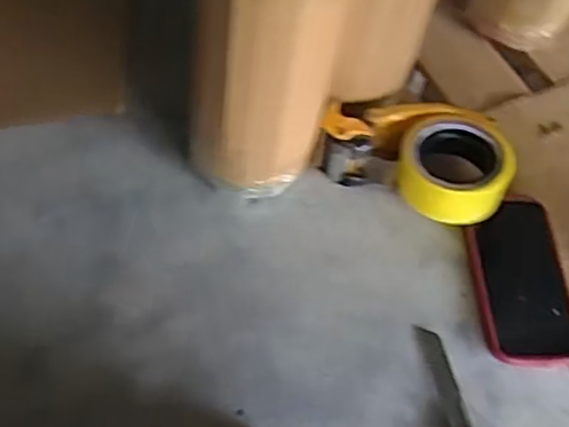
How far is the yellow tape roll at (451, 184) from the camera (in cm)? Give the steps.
Edge pixels: (396, 170), (516, 170)
True size ≈ 11.4 cm
Size in pixels = 516 - 396 = 120 px
Focal length ≈ 670 px
Depth = focal length * true size / size in pixels = 670 * 11.4 / 120 = 63.6 cm
